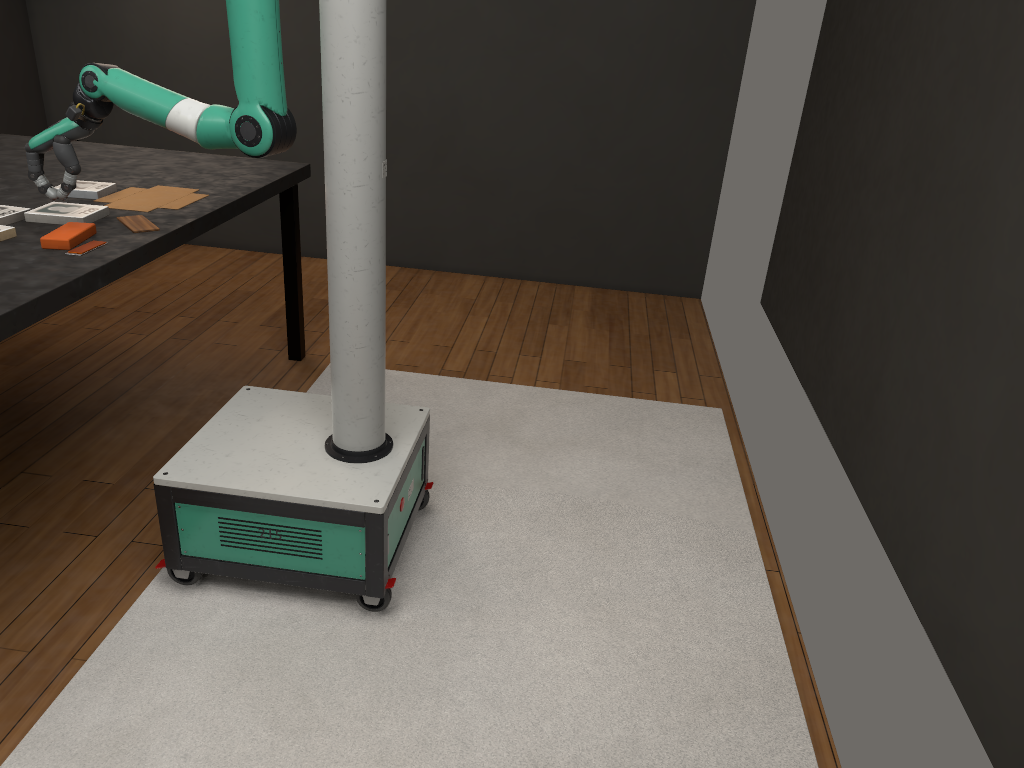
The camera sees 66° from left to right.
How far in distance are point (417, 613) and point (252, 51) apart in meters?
1.205

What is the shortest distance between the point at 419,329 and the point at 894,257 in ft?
6.018

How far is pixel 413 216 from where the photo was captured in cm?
396.1

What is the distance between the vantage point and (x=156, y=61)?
149.09 inches

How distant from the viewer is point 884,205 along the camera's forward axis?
95.87 inches

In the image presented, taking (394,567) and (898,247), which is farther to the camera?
(898,247)

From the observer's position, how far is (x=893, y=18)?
2547 mm

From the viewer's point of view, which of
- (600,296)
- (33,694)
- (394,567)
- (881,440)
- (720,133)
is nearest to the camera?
(33,694)

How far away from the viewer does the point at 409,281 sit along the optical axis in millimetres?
3887

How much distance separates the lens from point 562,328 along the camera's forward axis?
136.31 inches

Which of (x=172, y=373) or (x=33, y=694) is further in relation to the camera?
(x=172, y=373)

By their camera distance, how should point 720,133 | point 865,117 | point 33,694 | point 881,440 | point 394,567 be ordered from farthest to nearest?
point 720,133 → point 865,117 → point 881,440 → point 394,567 → point 33,694

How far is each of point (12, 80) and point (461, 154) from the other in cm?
214.3

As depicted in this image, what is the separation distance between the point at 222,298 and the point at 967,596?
9.890ft

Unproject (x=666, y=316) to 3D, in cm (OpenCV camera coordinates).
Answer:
(72.7, -31.8, 369.8)

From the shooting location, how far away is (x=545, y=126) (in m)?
3.701

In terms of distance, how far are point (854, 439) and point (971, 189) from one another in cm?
86.0

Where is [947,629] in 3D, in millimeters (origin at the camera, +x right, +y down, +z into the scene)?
(973, 549, 1757)

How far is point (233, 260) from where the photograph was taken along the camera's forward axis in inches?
156.88

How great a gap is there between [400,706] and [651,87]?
2.965 metres

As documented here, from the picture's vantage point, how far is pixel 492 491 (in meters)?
2.242

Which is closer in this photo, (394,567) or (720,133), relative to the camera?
(394,567)

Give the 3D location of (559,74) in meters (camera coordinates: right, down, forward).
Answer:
(0.217, -1.416, 3.598)
